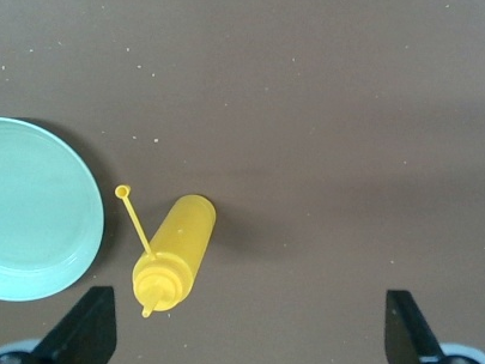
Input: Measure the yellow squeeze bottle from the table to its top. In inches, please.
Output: 6.3 in
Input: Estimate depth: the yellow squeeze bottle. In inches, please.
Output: 13.8 in
